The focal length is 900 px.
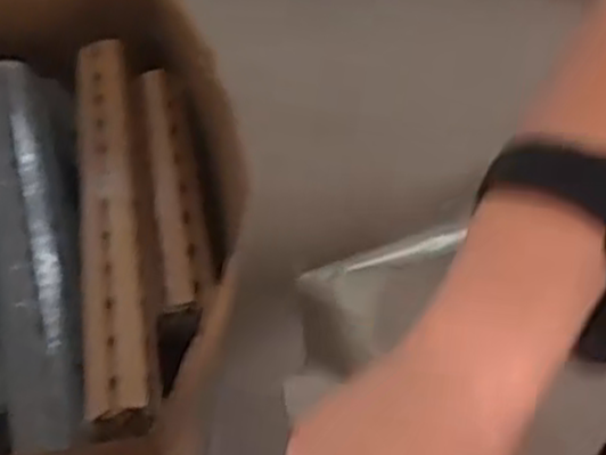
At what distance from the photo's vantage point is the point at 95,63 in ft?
4.215

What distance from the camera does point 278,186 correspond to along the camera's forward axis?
1.952 m

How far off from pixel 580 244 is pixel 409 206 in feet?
5.438

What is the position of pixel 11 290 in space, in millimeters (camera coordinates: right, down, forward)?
(-333, 72, 1018)

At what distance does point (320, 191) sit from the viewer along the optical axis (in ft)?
6.478

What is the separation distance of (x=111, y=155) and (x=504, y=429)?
0.870 m

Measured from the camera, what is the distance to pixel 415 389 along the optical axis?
0.334 m

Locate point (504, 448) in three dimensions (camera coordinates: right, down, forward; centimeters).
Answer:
(7.1, 7.8, 32.5)

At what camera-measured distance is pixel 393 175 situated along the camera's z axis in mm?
1974

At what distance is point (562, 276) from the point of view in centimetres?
35.0

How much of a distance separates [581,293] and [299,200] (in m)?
1.627

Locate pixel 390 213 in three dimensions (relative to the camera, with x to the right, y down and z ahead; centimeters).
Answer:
(19.1, -3.0, 200.7)

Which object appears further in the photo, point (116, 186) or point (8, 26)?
point (8, 26)

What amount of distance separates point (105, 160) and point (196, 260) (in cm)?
18.4

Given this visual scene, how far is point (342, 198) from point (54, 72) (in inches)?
32.60

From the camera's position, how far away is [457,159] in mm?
1944

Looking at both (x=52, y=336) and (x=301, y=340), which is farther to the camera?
(x=301, y=340)

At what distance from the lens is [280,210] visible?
6.475 ft

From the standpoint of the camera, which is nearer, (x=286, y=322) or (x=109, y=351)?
(x=109, y=351)

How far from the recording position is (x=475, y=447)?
1.061ft

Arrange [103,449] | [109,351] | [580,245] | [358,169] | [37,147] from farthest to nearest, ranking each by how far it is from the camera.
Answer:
[358,169] → [37,147] → [109,351] → [103,449] → [580,245]

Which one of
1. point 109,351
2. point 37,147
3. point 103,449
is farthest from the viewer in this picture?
point 37,147

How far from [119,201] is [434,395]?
2.610 feet
